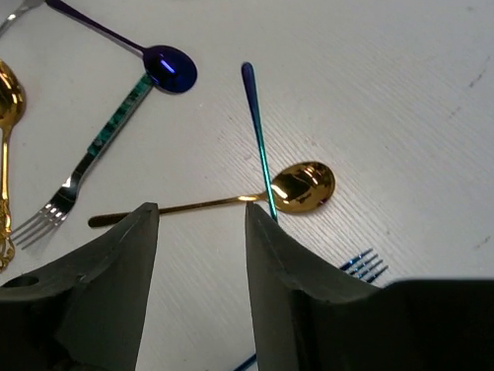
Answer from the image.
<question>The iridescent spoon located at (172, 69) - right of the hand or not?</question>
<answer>nope</answer>
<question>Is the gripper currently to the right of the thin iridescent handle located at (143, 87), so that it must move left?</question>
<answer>yep</answer>
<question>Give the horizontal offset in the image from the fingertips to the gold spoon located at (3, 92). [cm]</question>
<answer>20.2 centimeters left</answer>
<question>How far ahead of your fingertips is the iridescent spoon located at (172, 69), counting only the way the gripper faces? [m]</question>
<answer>0.214 meters</answer>
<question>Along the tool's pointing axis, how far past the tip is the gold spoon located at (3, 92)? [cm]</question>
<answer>21.0 centimeters</answer>
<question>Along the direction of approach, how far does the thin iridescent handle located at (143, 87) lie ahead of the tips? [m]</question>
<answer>0.205 meters</answer>
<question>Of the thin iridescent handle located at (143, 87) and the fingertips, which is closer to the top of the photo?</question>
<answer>the thin iridescent handle located at (143, 87)</answer>
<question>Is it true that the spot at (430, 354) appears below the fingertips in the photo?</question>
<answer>yep</answer>
